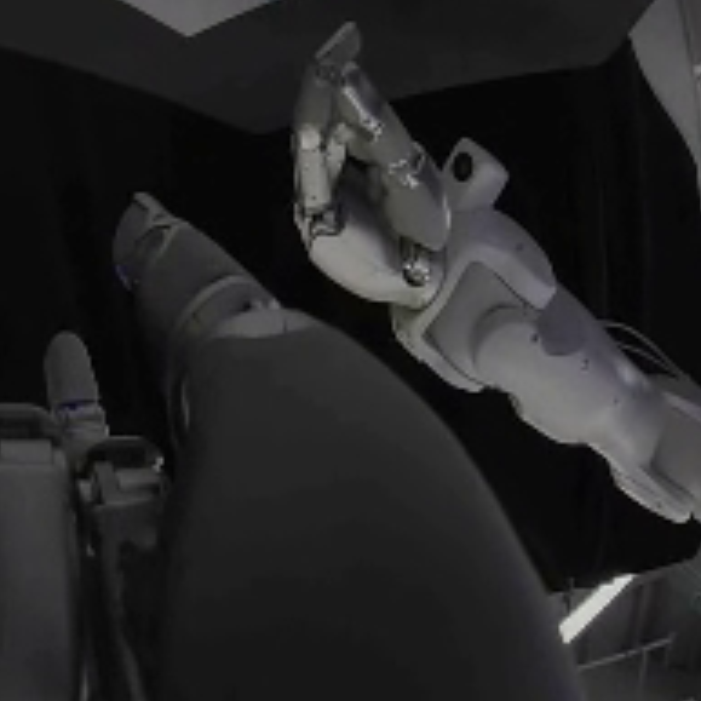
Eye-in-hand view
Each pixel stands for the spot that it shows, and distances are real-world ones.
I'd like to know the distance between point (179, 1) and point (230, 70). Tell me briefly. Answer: 205 mm or so.
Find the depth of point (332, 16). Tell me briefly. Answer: Roughly 469 mm.
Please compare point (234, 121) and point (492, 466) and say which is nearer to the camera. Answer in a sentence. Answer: Point (234, 121) is closest.
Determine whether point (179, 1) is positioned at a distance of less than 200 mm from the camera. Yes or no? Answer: No.
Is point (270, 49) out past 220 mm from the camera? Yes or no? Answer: Yes.
